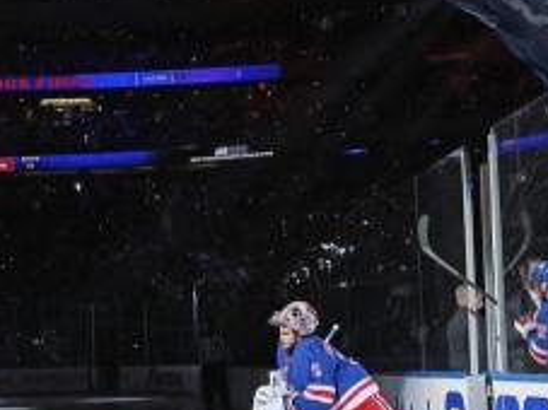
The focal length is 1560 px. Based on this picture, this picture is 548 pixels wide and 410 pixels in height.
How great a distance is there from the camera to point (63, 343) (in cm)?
4146

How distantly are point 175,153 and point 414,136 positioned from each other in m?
8.71

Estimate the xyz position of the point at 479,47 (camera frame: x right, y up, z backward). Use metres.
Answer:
(5.85, 4.51, -44.60)

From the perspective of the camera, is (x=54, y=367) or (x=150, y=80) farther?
(x=150, y=80)

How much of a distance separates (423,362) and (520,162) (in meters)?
3.42

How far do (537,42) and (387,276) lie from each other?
520 centimetres

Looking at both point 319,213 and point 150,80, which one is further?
point 150,80

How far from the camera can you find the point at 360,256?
1691cm

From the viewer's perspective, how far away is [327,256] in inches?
796

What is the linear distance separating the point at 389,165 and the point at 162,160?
8.49 m

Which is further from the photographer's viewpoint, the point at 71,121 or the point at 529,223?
the point at 71,121

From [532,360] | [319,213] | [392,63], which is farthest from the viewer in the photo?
[392,63]

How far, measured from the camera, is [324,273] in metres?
20.2

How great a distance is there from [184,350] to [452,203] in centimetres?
2550

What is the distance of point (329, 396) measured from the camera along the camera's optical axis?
11.2 metres

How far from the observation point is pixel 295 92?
49.4m

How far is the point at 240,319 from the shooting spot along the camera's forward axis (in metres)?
28.2

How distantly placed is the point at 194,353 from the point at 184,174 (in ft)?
48.6

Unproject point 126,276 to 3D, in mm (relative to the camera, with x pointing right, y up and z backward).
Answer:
(-4141, -2002, -43690)

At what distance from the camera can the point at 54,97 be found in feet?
174

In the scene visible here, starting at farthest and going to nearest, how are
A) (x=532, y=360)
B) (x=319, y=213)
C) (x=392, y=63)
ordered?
(x=392, y=63) > (x=319, y=213) > (x=532, y=360)

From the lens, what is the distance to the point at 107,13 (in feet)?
164

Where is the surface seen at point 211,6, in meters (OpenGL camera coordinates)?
(-1.99, 6.30, -49.25)
